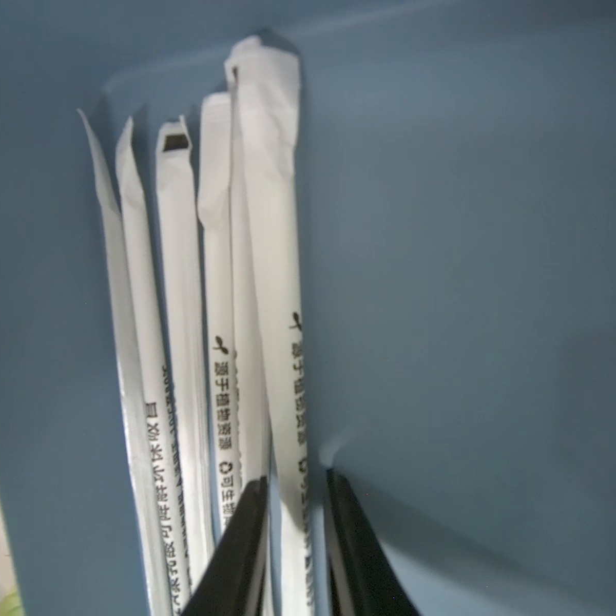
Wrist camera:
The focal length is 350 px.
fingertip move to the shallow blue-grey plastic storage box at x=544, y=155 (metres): right: 0.048 / up: 0.082 / forward: 0.008
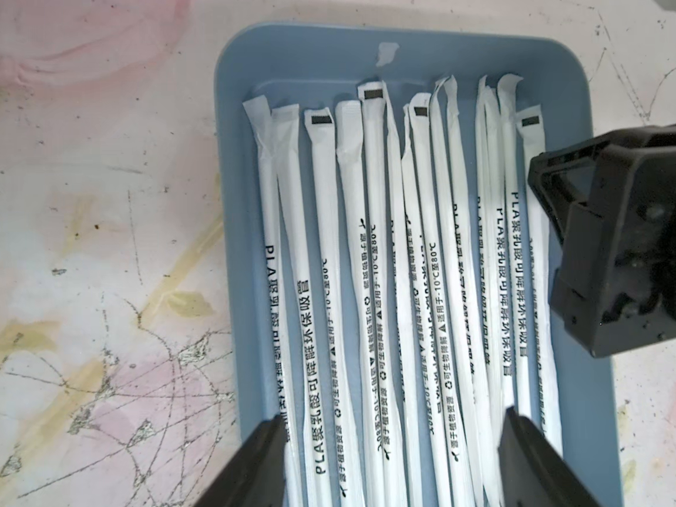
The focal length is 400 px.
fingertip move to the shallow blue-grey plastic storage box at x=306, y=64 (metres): left: 0.044 / up: 0.064 / forward: 0.142
